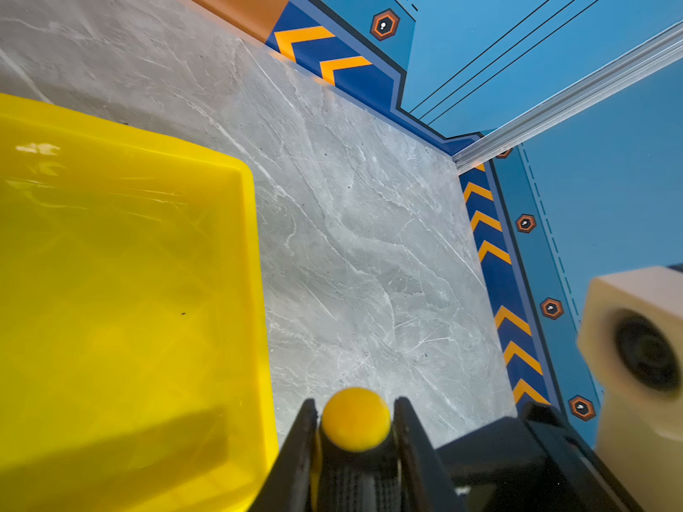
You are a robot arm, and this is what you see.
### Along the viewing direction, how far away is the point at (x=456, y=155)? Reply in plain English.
That's 80.2 cm.

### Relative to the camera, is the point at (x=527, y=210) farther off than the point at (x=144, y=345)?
Yes

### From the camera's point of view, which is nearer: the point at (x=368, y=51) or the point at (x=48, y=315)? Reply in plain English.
The point at (x=48, y=315) is closer to the camera.

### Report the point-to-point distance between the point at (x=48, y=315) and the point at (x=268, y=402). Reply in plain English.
About 15.7 cm apart.

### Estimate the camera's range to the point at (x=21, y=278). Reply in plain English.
Maybe 20.1 cm.

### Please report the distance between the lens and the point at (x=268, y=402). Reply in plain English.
Somewhere near 21.0 cm.

